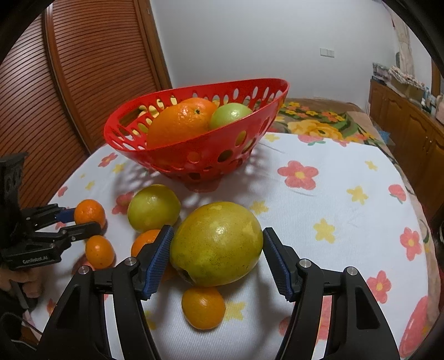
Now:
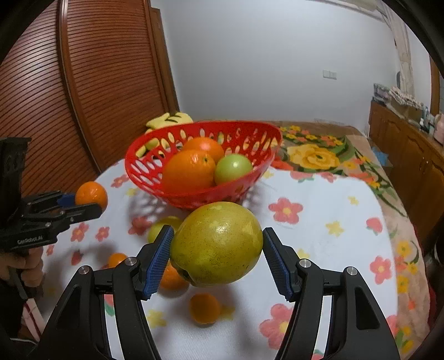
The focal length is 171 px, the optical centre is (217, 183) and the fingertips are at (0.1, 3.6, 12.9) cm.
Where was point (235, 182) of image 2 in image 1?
[235, 126]
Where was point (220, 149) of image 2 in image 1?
[216, 106]
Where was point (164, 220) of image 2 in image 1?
[149, 189]
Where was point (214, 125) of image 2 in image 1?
[208, 88]
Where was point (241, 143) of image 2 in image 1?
[240, 100]
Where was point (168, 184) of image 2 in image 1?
[152, 142]
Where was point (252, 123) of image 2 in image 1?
[251, 80]
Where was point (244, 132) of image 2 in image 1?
[242, 90]
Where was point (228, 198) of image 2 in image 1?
[228, 153]
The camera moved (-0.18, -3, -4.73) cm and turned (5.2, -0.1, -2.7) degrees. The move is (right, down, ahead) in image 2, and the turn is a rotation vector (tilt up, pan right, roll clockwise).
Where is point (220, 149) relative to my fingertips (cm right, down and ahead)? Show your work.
Same point in image 1: (216, 106)
Lens distortion: too large to triangulate
Depth ≈ 29.4 cm
Right of the camera ≈ 0.6 cm
Down from the camera ≈ -6.0 cm
Offset = (right, down, depth) − fingertips = (0.6, -6.0, 29.4) − (0.1, 3.6, 12.9) = (0.5, -9.6, 16.5) cm
Between the fingers? no
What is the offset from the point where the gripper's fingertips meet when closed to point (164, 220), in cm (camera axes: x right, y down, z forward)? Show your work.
Same point in image 1: (149, 189)
Lens distortion: too large to triangulate
Depth ≈ 19.9 cm
Right of the camera ≈ -6.5 cm
Down from the camera ≈ 4.6 cm
Offset = (right, down, depth) − fingertips = (-6.5, 4.6, 19.9) − (0.1, 3.6, 12.9) = (-6.6, 1.0, 7.0) cm
Between the fingers? no
